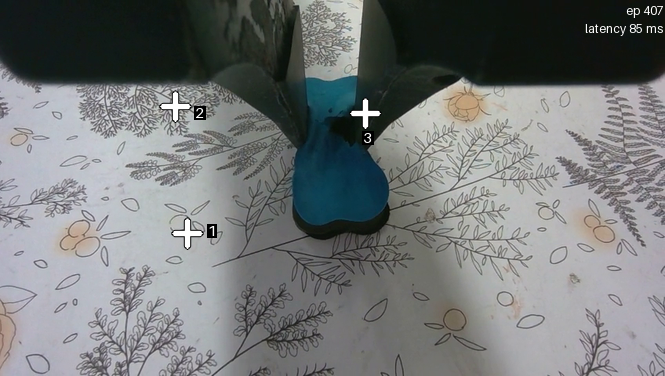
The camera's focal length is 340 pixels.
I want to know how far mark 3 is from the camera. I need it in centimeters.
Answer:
10 centimetres
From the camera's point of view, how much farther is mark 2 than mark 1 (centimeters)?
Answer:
3 centimetres
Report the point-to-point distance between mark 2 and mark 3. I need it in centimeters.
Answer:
11 centimetres
